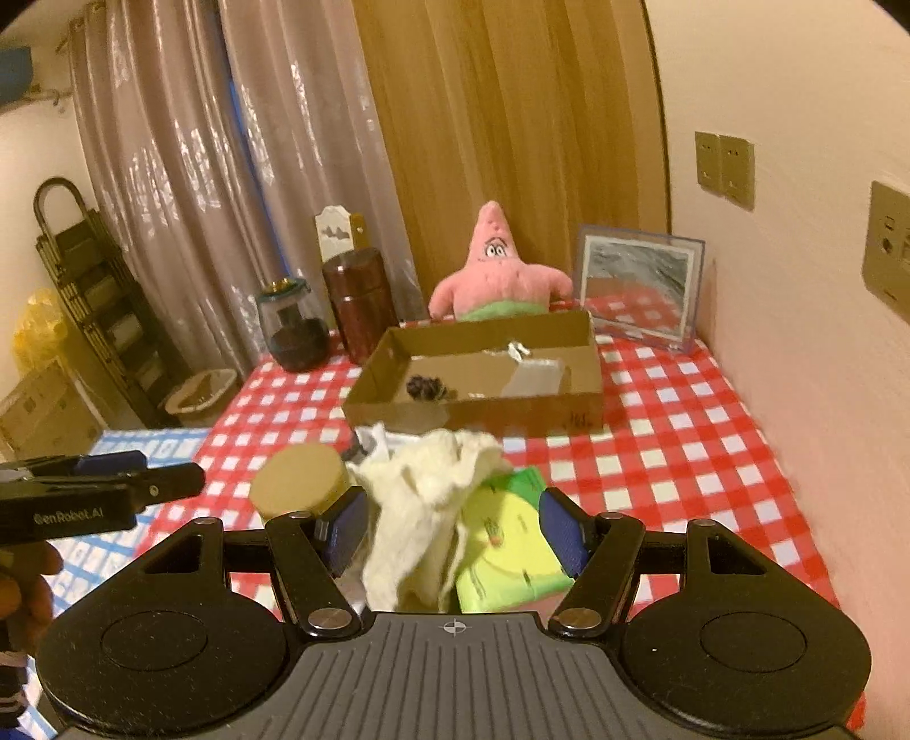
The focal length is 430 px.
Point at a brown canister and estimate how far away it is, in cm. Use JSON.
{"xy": [355, 276], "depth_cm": 66.8}
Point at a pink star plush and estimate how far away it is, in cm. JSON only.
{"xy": [494, 283], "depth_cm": 64.8}
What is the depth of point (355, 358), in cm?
75.8
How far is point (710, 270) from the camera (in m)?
0.555
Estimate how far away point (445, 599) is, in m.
0.302
